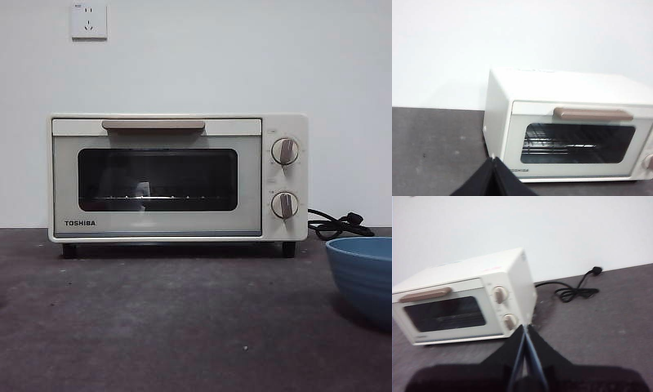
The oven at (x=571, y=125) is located 33.5 centimetres from the end effector's fingertips.
